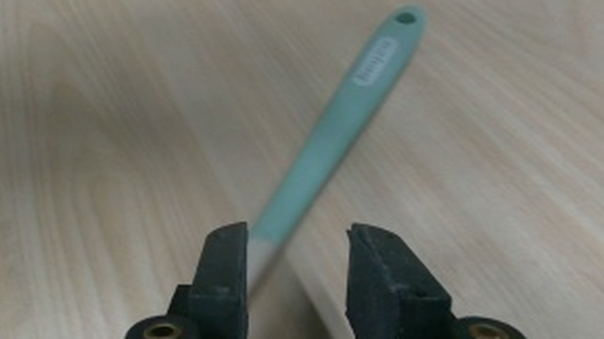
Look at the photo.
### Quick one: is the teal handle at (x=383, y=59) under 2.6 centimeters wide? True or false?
true

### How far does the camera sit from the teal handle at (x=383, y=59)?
5.9 inches

